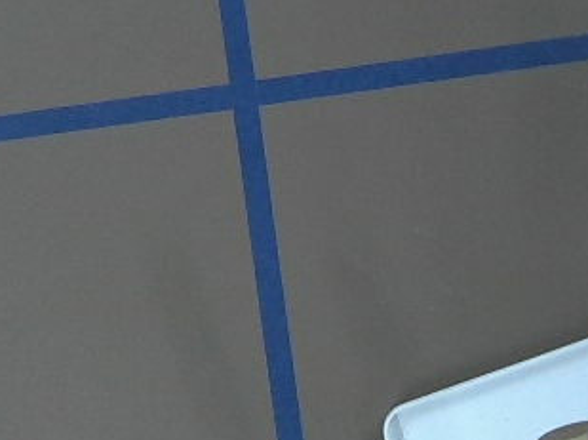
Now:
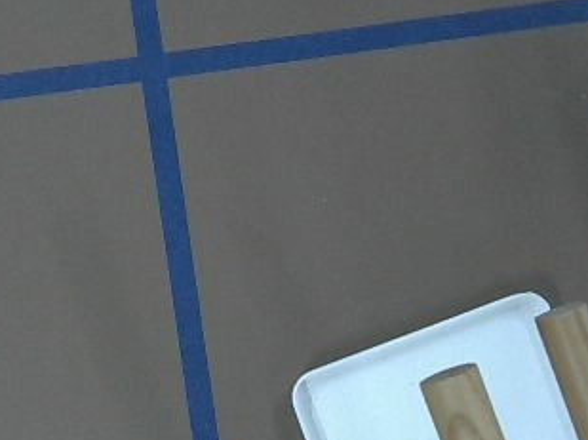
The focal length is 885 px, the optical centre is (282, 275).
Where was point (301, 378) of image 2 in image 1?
[393, 411]
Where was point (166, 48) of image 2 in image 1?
[258, 75]
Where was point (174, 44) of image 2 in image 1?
[265, 72]
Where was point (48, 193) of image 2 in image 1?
[140, 221]
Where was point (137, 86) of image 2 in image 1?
[229, 114]
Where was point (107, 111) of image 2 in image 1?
[199, 139]
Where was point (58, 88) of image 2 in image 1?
[150, 116]
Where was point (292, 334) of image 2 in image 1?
[383, 366]
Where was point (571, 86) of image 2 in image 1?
out of view
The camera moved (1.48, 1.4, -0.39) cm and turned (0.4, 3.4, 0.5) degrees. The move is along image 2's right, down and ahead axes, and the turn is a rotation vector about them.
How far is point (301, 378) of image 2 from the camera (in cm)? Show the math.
Same point in image 1: (393, 411)
Lens distortion: small
With the camera's turn undone = (393, 411) rotated by (-0.4, -3.4, -0.5) degrees = (341, 416)
Parallax in x = 341 - 301 = 40 px
Pixels from centre = 341 - 282 = 59 px
Depth = (focal length * move right - pixels from centre * move ahead) / parallax = (885 * 1.48 - 59 * (-0.39)) / 40 = (1309.8 - (-23.01)) / 40 = 1332.81 / 40 = 33.3 cm
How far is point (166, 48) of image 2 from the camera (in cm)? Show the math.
Same point in image 1: (258, 75)
Lens distortion: small
With the camera's turn undone = (258, 75) rotated by (-0.4, -3.4, -0.5) degrees = (204, 81)
Parallax in x = 204 - 166 = 38 px
Pixels from centre = 204 - 282 = -78 px
Depth = (focal length * move right - pixels from centre * move ahead) / parallax = (885 * 1.48 - (-78) * (-0.39)) / 38 = (1309.8 - 30.42) / 38 = 1279.38 / 38 = 33.7 cm
